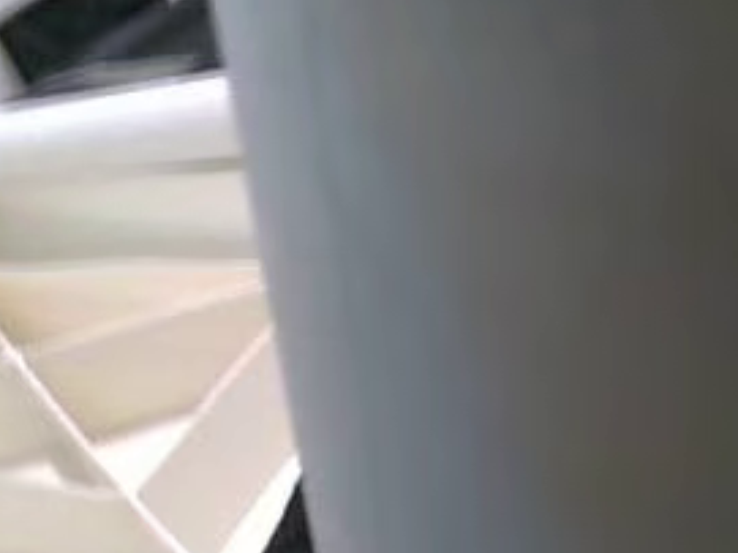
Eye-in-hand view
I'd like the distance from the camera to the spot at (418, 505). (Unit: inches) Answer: 2.2 in.
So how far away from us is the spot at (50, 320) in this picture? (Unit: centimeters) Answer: 33.1 cm.
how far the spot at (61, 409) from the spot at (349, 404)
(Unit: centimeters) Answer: 22.7 cm.
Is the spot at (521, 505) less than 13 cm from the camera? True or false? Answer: True.
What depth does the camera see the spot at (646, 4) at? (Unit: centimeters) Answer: 4.2 cm.
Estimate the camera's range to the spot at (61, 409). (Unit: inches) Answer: 10.7 in.
